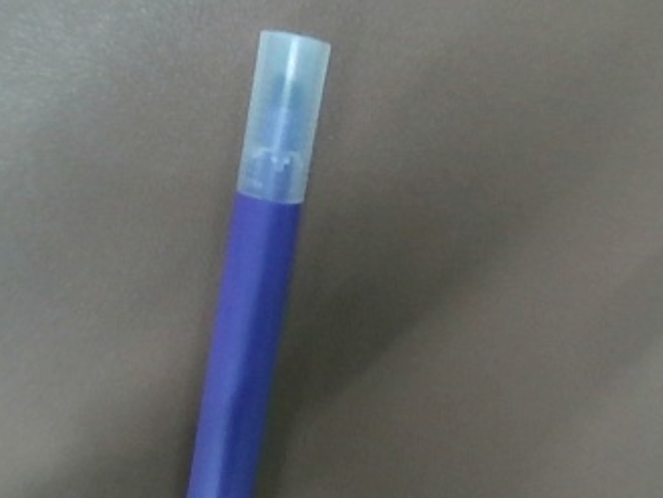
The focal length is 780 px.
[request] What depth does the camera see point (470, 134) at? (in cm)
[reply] ~18.7 cm
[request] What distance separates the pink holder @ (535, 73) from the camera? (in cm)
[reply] not in the image
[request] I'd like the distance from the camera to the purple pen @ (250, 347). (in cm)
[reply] ~17.6 cm
